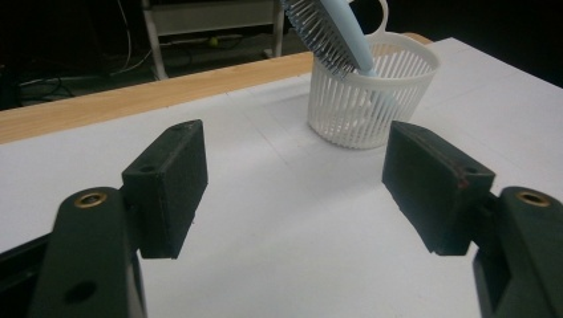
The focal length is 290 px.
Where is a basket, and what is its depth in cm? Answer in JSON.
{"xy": [359, 102], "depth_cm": 28.2}
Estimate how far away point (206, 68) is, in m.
1.77
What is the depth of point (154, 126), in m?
0.33
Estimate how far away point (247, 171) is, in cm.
29.2
